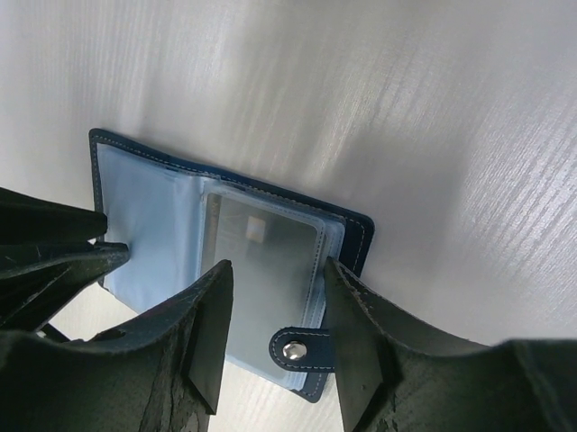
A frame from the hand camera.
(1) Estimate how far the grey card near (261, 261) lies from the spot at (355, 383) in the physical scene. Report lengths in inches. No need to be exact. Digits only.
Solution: 3
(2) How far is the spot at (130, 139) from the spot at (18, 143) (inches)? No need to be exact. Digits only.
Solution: 4
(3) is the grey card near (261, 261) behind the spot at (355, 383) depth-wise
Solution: yes
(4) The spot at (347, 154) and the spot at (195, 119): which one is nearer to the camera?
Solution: spot at (347, 154)
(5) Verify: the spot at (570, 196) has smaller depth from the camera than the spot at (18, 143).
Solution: yes
